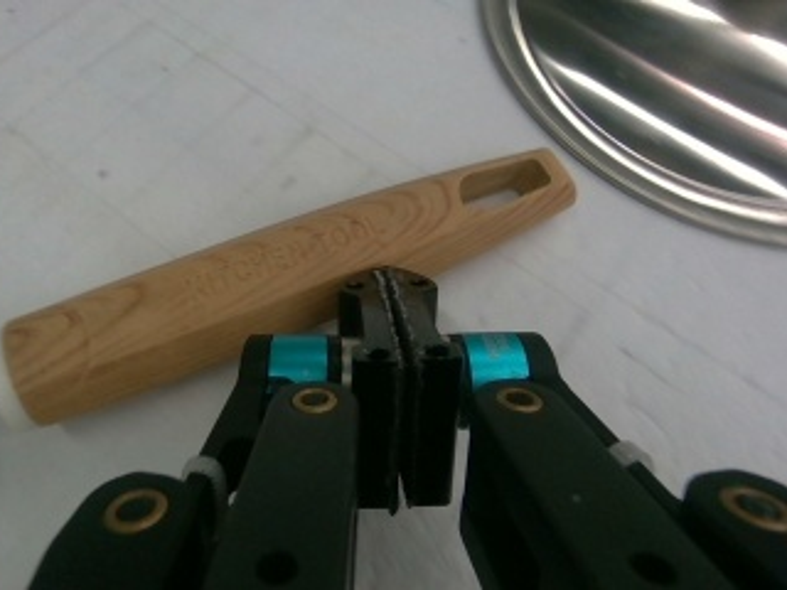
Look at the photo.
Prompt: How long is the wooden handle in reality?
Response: around 11.9 cm

